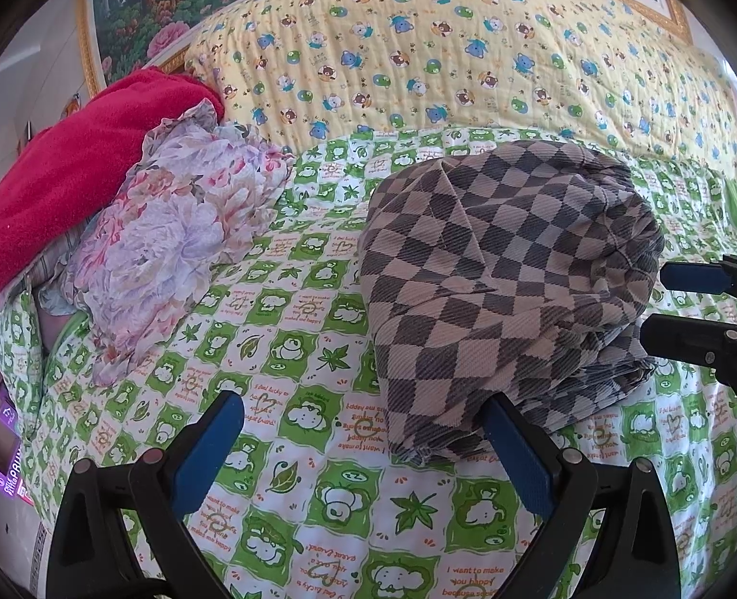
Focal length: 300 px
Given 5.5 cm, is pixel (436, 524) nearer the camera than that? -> Nope
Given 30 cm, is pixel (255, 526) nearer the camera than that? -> Yep
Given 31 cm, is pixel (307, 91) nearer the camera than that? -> Nope
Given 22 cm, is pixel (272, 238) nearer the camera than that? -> Nope
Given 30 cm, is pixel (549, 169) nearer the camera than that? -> Yep
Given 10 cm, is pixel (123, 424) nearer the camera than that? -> Nope
